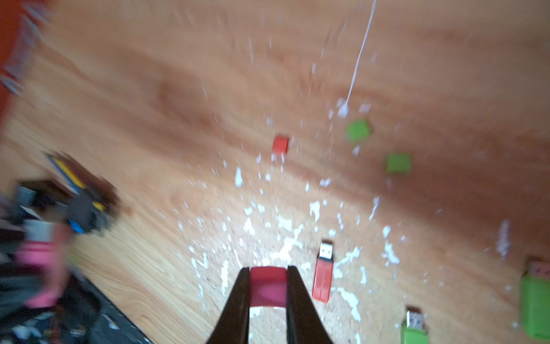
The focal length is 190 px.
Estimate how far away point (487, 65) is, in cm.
18.6
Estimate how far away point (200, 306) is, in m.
0.24
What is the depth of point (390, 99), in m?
0.20
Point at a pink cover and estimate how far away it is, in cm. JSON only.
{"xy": [268, 285], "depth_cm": 8.3}
